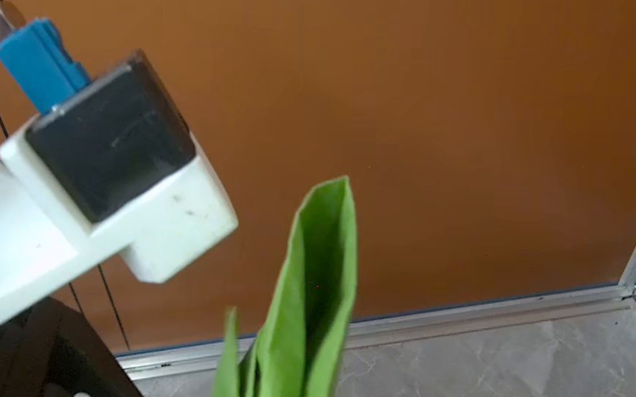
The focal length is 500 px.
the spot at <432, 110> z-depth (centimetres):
46.7
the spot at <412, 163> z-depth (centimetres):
49.5
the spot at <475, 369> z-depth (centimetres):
49.9
